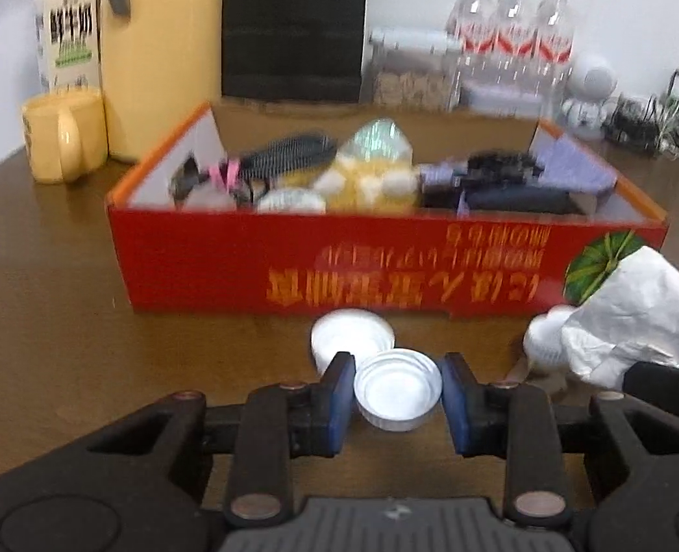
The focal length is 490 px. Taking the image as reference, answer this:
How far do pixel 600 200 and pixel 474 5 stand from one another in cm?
44.3

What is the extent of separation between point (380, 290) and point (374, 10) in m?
0.540

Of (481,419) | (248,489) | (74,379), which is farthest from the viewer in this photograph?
(74,379)

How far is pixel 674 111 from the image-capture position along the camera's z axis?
640 millimetres

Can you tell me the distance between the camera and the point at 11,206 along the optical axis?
0.395m

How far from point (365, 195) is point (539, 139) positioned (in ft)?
0.695

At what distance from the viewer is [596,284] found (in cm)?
26.8

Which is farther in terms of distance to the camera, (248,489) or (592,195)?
(592,195)

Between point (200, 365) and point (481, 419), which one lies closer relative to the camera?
point (481, 419)

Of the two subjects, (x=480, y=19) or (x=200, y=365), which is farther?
(x=480, y=19)

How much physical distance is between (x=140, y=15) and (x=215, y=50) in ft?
0.337

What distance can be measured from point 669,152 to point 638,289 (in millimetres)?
668

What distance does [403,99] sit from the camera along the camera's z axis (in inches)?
22.82

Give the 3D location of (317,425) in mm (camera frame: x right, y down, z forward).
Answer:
(-5, 32, 101)

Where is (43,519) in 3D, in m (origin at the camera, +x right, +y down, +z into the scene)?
(-0.043, 0.034, 0.053)

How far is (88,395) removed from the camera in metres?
0.221

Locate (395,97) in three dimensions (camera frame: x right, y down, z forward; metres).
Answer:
(0.067, -0.224, 0.581)

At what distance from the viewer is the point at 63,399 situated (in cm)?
21.7

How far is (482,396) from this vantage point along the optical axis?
0.111m

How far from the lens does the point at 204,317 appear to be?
0.907ft

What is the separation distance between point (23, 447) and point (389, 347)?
0.634 feet

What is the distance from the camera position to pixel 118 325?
0.267m

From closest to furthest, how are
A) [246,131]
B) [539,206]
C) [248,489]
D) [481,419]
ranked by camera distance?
[248,489] < [481,419] < [539,206] < [246,131]
